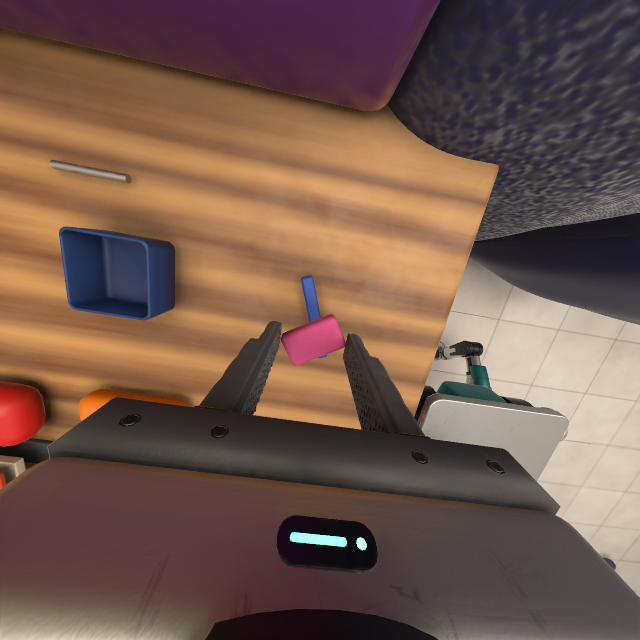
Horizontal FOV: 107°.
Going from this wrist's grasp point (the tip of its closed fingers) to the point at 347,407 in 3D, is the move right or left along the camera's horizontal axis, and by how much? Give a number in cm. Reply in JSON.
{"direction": "right", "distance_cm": 4.3}

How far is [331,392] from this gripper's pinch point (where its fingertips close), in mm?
127

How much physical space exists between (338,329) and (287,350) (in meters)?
0.046

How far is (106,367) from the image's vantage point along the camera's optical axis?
289 mm

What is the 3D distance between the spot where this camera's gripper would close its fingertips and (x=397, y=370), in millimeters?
147

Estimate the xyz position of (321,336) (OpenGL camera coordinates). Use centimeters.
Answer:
(0.1, -1.4, -19.3)

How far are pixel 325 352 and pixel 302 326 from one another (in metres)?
0.029

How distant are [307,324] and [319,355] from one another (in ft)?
0.092

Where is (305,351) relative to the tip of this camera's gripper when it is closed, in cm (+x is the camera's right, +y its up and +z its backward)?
(-0.6, -0.8, 1.1)

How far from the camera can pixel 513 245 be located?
729mm

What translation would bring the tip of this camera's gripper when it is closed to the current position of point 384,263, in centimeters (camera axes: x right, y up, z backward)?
(7.8, 8.1, -5.3)

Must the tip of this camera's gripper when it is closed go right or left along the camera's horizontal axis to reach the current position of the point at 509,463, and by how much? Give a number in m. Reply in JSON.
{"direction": "right", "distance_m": 0.066}

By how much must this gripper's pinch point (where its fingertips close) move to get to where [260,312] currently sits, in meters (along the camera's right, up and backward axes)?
(-0.064, 0.027, -0.066)

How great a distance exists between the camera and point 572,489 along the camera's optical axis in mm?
1495

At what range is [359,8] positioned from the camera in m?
0.123

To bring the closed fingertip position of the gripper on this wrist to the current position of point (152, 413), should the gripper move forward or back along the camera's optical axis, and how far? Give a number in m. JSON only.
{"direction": "back", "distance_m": 0.140}

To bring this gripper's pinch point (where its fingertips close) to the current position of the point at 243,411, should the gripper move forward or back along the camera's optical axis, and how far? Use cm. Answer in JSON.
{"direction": "back", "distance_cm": 11.3}

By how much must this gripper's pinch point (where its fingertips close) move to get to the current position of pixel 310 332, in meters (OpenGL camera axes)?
(-0.002, 0.008, 0.016)

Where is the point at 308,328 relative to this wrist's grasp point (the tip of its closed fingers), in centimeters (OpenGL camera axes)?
(-0.3, 1.1, 1.6)

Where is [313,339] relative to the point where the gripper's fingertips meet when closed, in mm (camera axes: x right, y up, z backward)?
(1, 2, 14)
